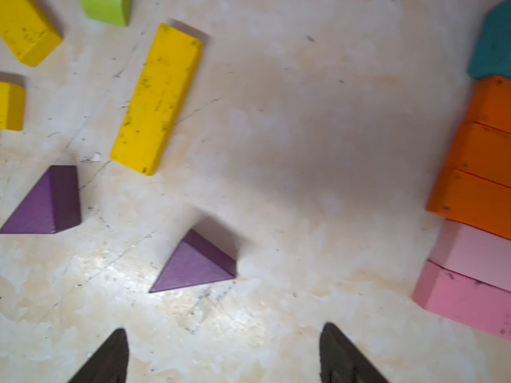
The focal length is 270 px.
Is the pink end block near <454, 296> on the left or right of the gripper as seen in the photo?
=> right
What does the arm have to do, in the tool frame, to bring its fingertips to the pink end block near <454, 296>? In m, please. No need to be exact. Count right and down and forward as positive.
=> 0.16, 0.05, 0.07
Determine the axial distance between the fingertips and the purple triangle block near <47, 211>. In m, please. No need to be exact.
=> 0.09
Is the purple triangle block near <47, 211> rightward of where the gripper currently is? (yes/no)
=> no
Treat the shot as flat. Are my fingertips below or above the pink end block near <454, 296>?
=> below
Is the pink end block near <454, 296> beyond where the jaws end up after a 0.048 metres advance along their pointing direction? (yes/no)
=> yes
